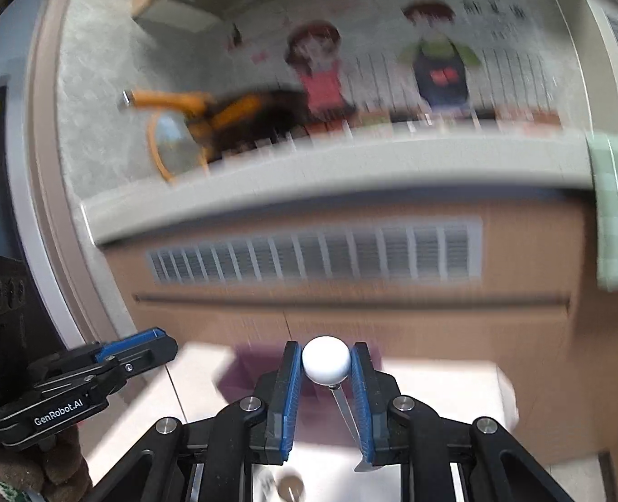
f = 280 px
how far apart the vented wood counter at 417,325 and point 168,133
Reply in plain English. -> Somewhere around 0.853 metres.
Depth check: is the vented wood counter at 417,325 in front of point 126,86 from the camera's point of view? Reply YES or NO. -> YES
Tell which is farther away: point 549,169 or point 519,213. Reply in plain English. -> That's point 519,213.
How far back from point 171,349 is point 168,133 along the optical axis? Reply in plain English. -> It's 0.568 metres deeper.
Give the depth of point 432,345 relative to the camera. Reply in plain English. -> 0.360 metres or so.
